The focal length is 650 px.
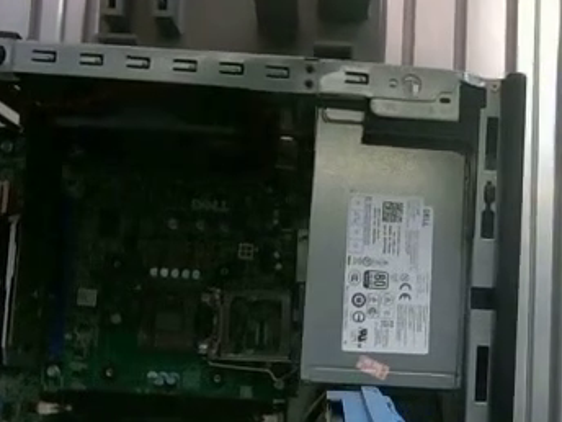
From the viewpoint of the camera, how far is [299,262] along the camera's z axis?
456 mm

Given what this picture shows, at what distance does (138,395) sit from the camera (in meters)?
0.442

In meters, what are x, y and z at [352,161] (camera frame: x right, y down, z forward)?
(0.036, -0.024, 0.326)

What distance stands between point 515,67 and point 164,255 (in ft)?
0.983

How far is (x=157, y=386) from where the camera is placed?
1.459 ft

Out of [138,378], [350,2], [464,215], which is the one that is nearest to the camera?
[464,215]

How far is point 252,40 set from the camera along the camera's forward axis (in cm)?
50.0

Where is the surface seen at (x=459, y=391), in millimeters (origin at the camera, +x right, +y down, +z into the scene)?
(86, 87, 301)

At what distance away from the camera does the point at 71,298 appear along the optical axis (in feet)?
1.506

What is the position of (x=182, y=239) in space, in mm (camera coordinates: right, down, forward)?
(-68, 21, 463)

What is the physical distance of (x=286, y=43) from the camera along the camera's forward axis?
498mm

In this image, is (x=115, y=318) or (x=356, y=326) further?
(x=115, y=318)

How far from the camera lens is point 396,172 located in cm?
32.4

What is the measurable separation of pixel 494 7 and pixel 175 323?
33.9 cm

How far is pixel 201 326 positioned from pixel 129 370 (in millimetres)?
58

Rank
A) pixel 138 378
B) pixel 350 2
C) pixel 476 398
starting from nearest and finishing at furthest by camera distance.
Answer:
pixel 476 398 → pixel 138 378 → pixel 350 2

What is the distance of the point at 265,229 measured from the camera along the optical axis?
0.461 m

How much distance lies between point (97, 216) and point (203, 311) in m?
0.100

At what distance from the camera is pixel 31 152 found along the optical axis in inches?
16.20

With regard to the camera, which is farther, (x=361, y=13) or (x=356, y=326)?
(x=361, y=13)

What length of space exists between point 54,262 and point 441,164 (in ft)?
0.871

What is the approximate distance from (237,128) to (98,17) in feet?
0.756

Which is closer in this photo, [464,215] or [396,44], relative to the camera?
[464,215]
